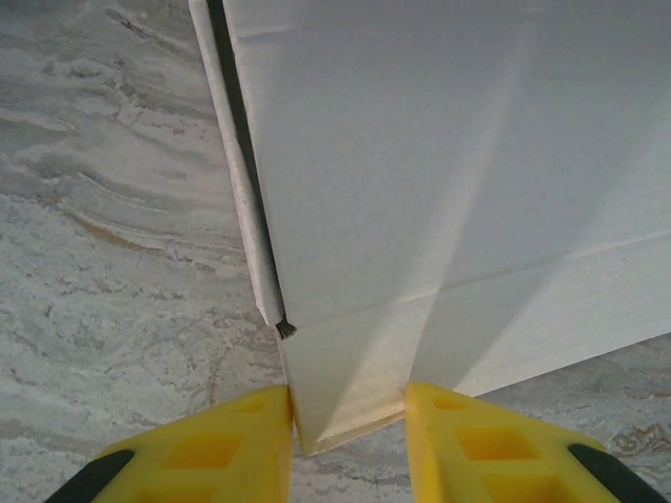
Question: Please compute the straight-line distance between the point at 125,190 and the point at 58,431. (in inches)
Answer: 2.7in

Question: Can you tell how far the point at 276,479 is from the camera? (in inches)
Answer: 2.9in

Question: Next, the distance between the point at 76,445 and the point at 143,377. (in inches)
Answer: 1.0in

